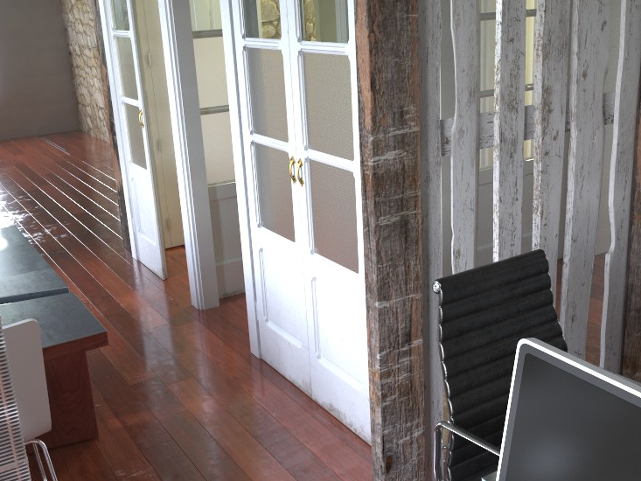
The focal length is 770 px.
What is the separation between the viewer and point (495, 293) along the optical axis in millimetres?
2231

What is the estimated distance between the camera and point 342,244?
10.1 feet

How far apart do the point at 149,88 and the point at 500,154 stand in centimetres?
348

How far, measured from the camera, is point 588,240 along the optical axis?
9.60 ft

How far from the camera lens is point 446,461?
7.20 ft

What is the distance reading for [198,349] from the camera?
417cm

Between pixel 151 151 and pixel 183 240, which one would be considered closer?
pixel 151 151

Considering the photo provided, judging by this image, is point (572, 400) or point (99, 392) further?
point (99, 392)

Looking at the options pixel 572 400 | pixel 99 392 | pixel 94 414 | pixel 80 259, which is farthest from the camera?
pixel 80 259

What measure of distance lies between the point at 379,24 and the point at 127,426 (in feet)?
7.18

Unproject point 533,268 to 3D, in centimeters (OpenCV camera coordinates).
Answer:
(64, 8, 230)

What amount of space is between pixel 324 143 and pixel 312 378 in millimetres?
1125

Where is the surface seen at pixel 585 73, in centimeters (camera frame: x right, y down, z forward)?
(94, -59, 270)

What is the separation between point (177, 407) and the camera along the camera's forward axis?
11.8 ft

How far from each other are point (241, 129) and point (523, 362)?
2538mm

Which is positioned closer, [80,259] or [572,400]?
[572,400]

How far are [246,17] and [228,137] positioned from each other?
1.28m

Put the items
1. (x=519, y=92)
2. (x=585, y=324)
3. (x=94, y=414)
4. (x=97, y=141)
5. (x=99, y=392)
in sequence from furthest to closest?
(x=97, y=141) > (x=99, y=392) > (x=94, y=414) > (x=585, y=324) > (x=519, y=92)

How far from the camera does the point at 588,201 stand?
9.44ft

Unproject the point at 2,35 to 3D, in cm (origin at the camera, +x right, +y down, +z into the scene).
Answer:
(-433, -279, 1060)

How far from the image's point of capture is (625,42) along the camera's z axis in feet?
9.10

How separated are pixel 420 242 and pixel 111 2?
3.42 metres

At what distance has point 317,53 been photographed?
2959mm
